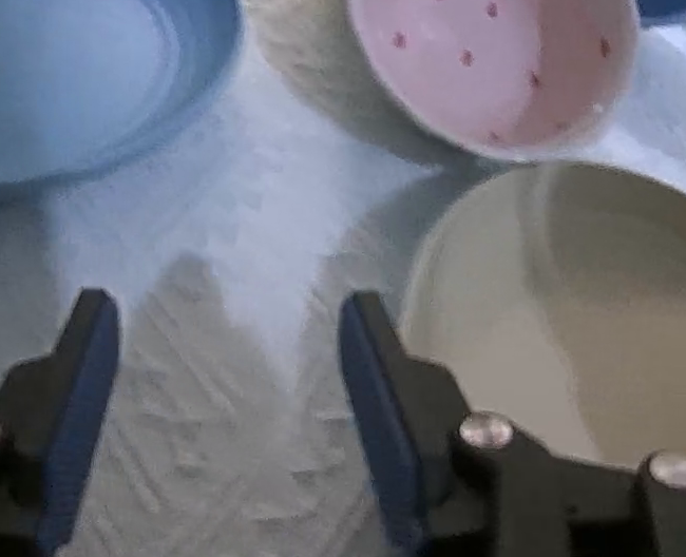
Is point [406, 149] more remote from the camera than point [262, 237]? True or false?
true
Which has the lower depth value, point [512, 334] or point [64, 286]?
Point [64, 286] is the nearer one.
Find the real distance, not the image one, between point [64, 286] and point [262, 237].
64 mm or so.
